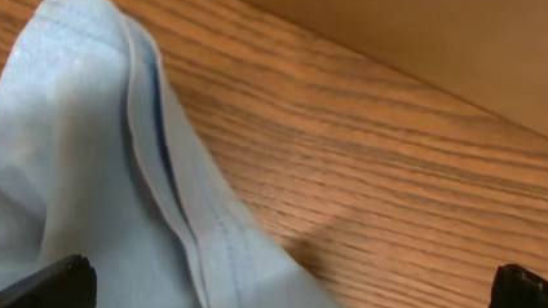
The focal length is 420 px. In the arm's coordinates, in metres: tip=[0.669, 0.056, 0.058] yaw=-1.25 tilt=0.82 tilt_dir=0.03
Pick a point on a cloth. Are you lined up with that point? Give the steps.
Cloth: at (97, 184)
Going straight down, the gripper lands at: (245, 275)
Offset right in the picture ≈ -0.052 m
Offset up in the picture ≈ 0.029 m
Picture right, in the arm's axes = (cos(yaw), sin(yaw)) = (cos(-1.25), sin(-1.25)) = (0.315, -0.949)
Picture up, in the arm's axes = (-sin(yaw), cos(yaw)) = (0.949, 0.315)
Move = offset right * picture right + offset up * picture up = -0.052 * (0.315, -0.949) + 0.029 * (0.949, 0.315) = (0.011, 0.058) m
Goal = tip + move = (0.669, 0.056) + (0.011, 0.058) = (0.680, 0.114) m
Length of the move = sqrt(0.011^2 + 0.058^2) = 0.059 m
Lined up (within 0.02 m)? 0.059 >= 0.02, so no
